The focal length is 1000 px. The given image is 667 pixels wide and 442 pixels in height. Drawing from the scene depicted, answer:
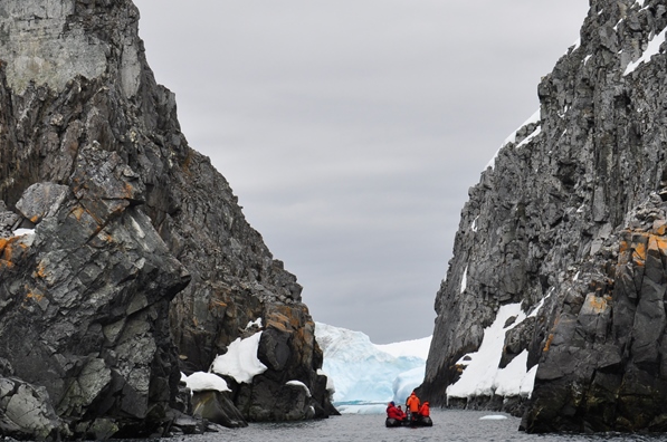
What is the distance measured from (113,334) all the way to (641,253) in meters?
35.9

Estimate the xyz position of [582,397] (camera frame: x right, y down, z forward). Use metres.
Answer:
(16.51, 11.73, 66.11)

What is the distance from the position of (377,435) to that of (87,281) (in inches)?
972

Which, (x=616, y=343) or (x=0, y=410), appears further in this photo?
(x=616, y=343)

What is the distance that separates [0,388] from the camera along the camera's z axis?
56.7 m

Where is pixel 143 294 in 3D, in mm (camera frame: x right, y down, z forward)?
(-13112, 5051, 69582)

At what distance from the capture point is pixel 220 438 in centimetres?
6984

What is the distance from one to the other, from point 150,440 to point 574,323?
96.8 ft

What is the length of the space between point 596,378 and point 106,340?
32.4m

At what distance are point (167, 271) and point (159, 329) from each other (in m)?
5.39

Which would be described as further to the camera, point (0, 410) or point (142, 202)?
point (142, 202)

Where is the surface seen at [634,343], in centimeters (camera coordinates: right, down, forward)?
(1974, 803, 6543)

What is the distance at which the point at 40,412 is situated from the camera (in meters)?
57.7

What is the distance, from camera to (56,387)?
2476 inches

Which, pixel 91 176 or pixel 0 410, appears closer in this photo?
pixel 0 410

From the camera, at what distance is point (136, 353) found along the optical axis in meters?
67.6

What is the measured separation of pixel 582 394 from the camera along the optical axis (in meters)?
66.2

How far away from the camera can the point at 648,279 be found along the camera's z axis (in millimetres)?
66219

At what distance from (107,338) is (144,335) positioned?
119 inches

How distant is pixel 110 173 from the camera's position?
6896 cm

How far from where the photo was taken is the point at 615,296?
2676 inches
